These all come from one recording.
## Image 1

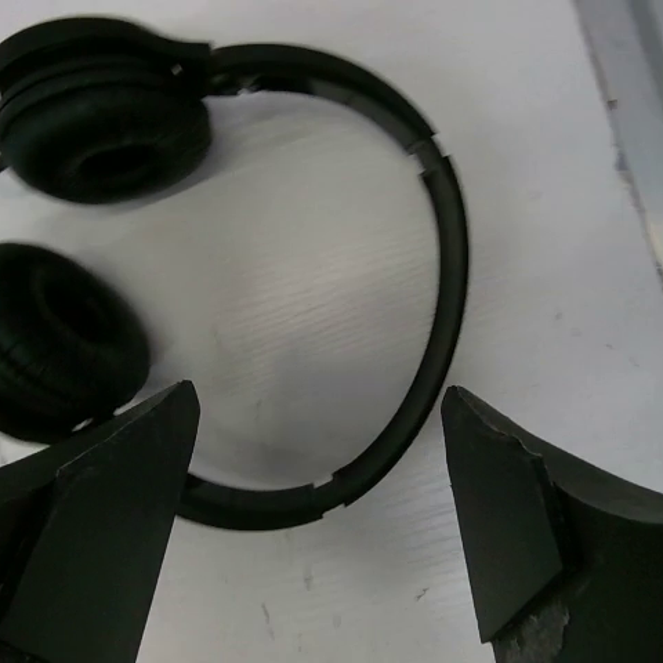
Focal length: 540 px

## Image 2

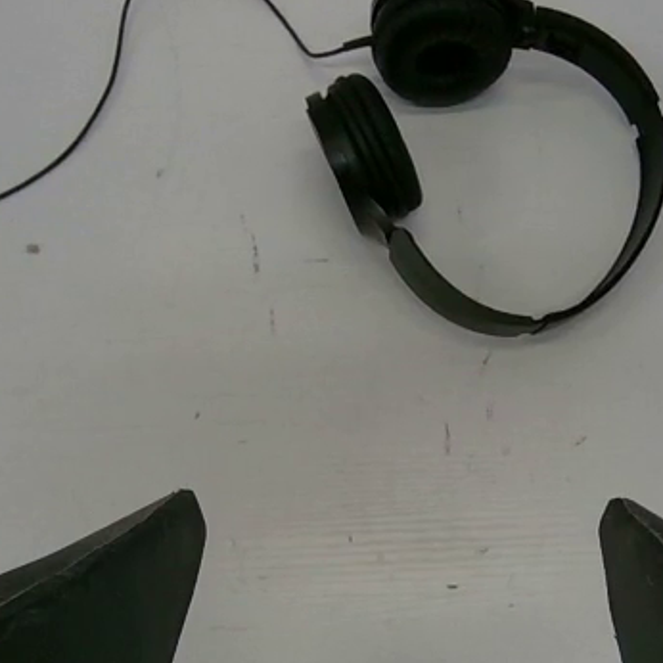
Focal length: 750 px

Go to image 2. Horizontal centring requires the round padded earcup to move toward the left.
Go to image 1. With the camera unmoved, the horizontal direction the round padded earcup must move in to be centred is right.
